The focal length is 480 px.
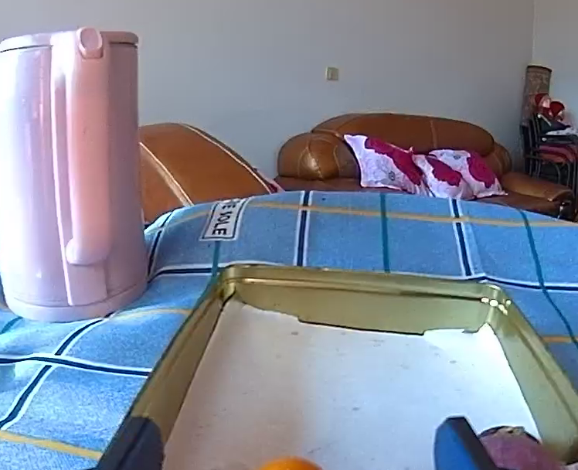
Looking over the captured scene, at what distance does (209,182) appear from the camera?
1.290 metres

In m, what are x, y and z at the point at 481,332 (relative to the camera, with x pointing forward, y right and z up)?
(0.312, 0.137, -0.066)

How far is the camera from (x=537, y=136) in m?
3.720

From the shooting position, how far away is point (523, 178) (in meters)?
3.355

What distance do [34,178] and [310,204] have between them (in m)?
0.262

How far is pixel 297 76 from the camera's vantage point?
110.54 inches

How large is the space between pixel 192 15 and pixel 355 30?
3.739 ft

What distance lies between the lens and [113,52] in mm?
313

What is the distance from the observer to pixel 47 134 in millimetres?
304

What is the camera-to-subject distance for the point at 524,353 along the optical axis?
0.247m

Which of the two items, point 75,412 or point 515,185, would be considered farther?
point 515,185

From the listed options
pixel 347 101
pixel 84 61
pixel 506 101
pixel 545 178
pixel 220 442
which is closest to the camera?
pixel 220 442

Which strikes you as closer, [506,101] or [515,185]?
[515,185]

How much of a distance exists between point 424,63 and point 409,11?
0.427 meters

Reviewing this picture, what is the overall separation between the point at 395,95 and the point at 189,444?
131.41 inches

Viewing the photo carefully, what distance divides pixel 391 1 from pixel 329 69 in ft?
2.572

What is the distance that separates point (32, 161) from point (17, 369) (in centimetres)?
14.9

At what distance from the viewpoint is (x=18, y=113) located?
0.303 metres

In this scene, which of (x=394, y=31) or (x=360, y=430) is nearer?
(x=360, y=430)

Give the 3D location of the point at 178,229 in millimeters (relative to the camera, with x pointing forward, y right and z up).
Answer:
(472, -111, 7)

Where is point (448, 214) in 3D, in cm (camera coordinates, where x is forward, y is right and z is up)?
(46.6, 16.3, 2.4)

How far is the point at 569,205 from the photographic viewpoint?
3.170 meters

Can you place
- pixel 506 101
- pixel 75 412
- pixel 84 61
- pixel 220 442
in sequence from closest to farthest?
pixel 220 442 → pixel 75 412 → pixel 84 61 → pixel 506 101
